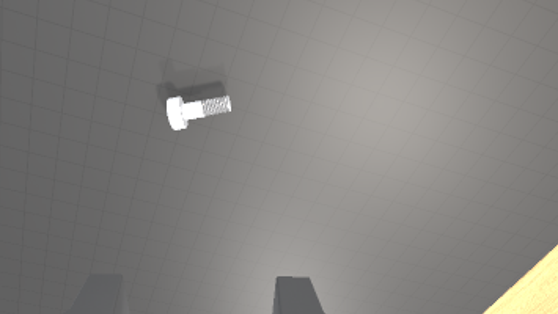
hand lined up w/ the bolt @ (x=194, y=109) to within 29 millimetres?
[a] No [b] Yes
b
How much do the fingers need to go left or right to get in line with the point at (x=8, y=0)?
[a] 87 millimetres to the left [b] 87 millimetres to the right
a
